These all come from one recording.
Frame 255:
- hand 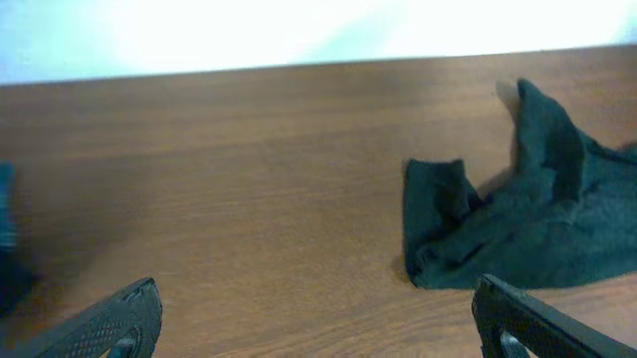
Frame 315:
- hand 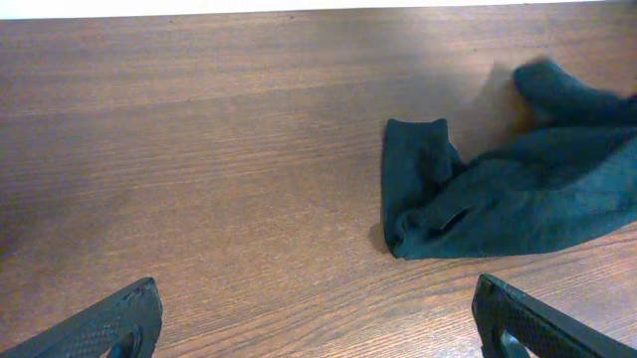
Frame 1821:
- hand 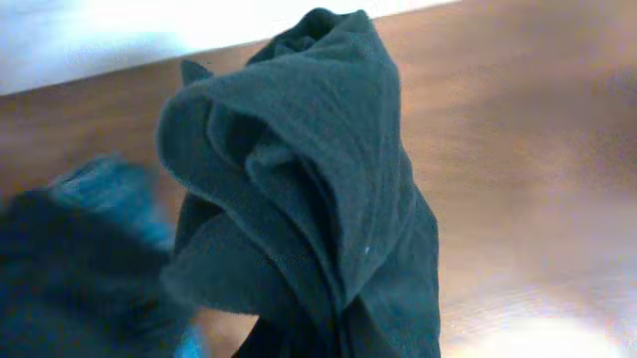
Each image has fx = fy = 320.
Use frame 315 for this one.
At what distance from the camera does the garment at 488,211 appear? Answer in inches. In camera coordinates, the garment at 488,211 has a depth of 13.1 inches.
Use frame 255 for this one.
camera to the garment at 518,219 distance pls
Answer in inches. The camera depth at the garment at 518,219 is 14.4 inches.
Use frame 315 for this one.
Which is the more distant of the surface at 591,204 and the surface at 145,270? As for the surface at 591,204 and the surface at 145,270, the farther away is the surface at 591,204.
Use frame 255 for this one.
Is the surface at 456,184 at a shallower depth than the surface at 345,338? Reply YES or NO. NO
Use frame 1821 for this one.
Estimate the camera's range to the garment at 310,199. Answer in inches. The garment at 310,199 lies at roughly 3.8 inches from the camera.
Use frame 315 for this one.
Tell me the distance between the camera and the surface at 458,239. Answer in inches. The distance from the camera to the surface at 458,239 is 12.6 inches.
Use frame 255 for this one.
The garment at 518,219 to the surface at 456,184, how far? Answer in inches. The direct distance between the garment at 518,219 and the surface at 456,184 works out to 3.0 inches.
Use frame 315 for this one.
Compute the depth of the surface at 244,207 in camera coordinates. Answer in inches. The distance between the lens and the surface at 244,207 is 12.3 inches.
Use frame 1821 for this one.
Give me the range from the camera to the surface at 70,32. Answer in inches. The depth of the surface at 70,32 is 14.9 inches.
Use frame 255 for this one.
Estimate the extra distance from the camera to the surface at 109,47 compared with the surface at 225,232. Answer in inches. The depth of the surface at 109,47 exceeds that of the surface at 225,232 by 3.1 inches.
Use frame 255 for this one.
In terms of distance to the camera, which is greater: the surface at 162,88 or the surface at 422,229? Of the surface at 162,88 and the surface at 422,229, the one with the larger depth is the surface at 162,88.
